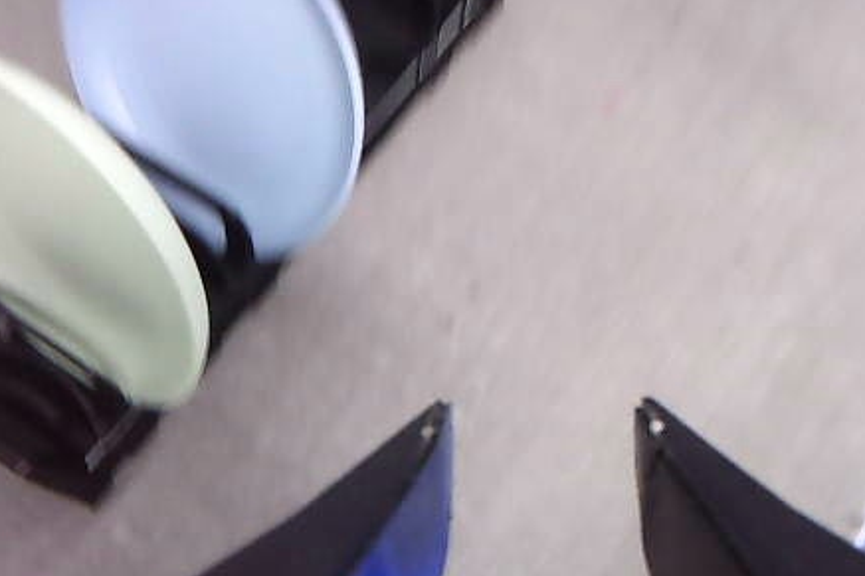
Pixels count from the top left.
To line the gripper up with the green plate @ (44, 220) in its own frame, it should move 10.2 in left and 3.1 in down.
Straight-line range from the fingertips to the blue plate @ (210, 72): 16.5 in.
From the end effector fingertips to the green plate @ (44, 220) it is 16.8 in.
